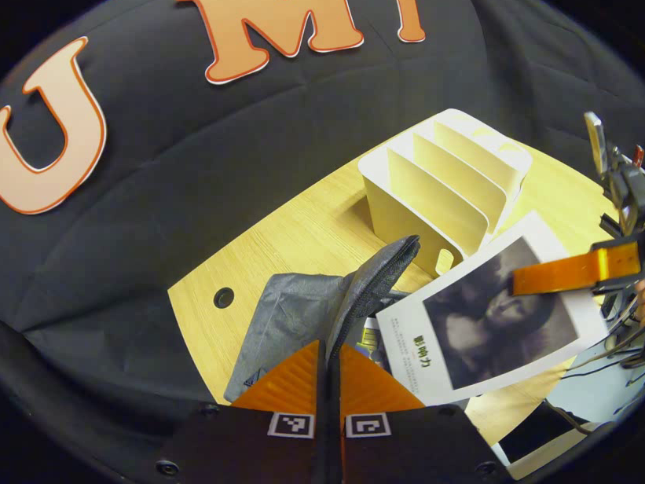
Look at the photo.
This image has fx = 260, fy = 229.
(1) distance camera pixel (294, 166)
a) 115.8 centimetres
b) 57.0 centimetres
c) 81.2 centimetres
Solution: b
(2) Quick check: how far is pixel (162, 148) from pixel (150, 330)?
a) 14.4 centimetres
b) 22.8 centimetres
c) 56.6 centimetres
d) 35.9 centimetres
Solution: c
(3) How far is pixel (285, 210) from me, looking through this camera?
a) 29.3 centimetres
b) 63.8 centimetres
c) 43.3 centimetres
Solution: b
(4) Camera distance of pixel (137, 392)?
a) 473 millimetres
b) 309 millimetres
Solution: a
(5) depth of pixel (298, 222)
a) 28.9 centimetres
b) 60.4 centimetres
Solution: b
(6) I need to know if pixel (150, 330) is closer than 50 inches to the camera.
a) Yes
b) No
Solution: a
